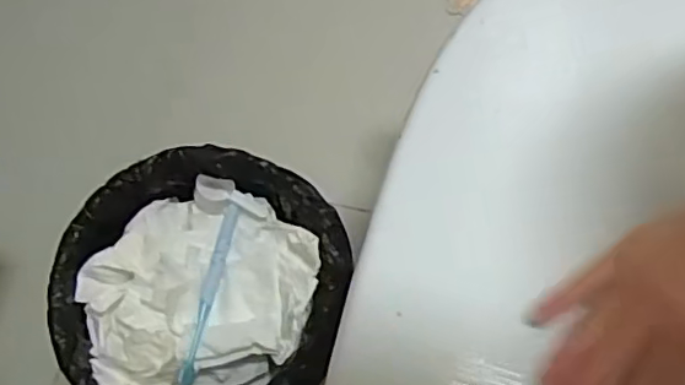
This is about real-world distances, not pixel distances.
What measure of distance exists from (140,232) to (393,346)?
32.8 cm

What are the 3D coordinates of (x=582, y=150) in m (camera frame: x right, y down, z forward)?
(0.168, -0.030, 0.487)

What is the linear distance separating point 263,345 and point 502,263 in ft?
0.85

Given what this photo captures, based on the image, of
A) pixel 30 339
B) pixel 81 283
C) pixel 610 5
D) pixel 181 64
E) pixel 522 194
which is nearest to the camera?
pixel 522 194

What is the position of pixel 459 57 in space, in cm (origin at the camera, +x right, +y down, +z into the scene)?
(8.8, -10.2, 52.0)

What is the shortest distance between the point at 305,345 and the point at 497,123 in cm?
25.4

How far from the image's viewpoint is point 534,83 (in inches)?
20.22

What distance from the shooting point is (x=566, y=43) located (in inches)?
20.73

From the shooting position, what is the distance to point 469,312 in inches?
17.12

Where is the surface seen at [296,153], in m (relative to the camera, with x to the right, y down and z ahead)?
(-0.056, -0.047, 0.850)

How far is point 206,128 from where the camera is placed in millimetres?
817

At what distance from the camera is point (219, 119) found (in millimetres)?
811

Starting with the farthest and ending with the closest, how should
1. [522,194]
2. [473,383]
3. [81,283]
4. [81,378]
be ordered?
1. [81,283]
2. [81,378]
3. [522,194]
4. [473,383]

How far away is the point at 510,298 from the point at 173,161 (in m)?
0.37

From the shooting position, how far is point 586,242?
1.484 feet

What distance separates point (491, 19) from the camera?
53.0 centimetres

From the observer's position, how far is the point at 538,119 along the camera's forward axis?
0.50m

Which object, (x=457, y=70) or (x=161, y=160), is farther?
(x=161, y=160)

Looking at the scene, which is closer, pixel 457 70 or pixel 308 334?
pixel 457 70

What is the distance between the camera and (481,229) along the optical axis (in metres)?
0.46

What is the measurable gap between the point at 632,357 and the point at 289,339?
32.0 centimetres

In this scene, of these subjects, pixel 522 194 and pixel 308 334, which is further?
pixel 308 334

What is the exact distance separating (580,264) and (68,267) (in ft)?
1.48
